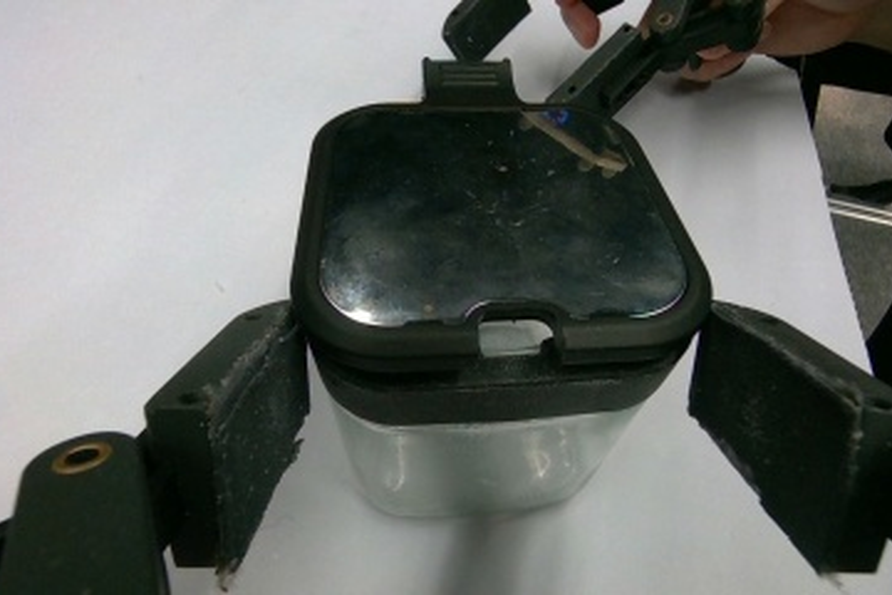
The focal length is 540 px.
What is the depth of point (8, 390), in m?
0.179
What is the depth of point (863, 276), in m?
1.082
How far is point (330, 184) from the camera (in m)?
0.093
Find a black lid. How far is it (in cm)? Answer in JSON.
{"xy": [486, 214], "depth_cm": 8.7}
